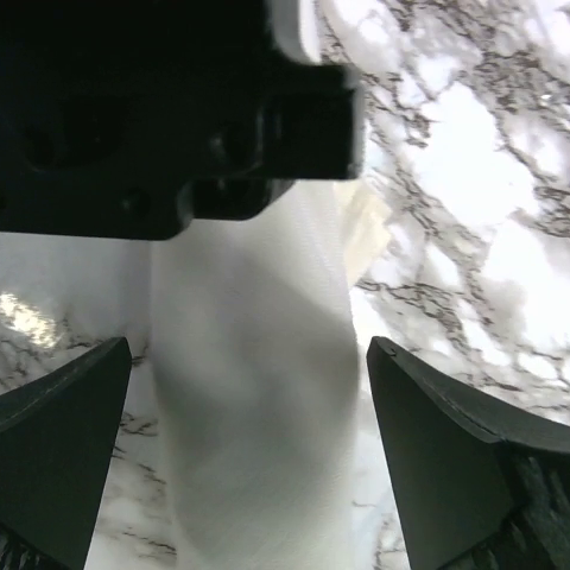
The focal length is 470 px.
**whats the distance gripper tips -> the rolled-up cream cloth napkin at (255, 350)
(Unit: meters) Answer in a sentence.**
The rolled-up cream cloth napkin at (255, 350) lies roughly 0.009 meters from the fingertips.

